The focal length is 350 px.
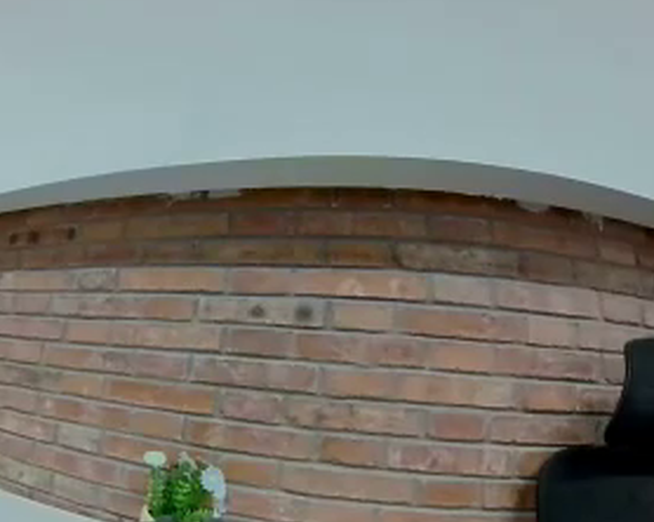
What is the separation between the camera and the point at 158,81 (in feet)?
2.201

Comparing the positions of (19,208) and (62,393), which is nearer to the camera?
(62,393)

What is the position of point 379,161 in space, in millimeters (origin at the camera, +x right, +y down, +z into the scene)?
(91, -166, 635)

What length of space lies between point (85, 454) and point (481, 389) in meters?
0.802

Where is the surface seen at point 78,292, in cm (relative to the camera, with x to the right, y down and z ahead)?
(-54.5, 5.4, 66.6)

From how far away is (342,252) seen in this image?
717 millimetres

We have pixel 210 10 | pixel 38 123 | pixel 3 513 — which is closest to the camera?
pixel 3 513

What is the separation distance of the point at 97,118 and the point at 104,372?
55.4 cm

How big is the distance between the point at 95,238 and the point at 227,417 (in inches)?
20.15

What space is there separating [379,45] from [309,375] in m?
0.643

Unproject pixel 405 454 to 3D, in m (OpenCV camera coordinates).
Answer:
(0.159, 0.331, 0.605)

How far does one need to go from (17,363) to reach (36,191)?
0.424 meters

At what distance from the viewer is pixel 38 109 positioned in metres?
0.657

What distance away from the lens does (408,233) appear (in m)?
0.738

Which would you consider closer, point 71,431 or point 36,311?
point 71,431

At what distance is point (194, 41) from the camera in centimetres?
70.8

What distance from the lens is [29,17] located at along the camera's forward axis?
0.785 meters

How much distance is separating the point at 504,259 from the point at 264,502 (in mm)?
646

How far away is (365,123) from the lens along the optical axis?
0.643 metres

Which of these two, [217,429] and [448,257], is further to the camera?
[448,257]

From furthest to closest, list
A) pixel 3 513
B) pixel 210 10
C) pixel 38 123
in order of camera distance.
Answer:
pixel 210 10, pixel 38 123, pixel 3 513

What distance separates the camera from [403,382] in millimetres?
647

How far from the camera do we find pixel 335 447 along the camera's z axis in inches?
23.57
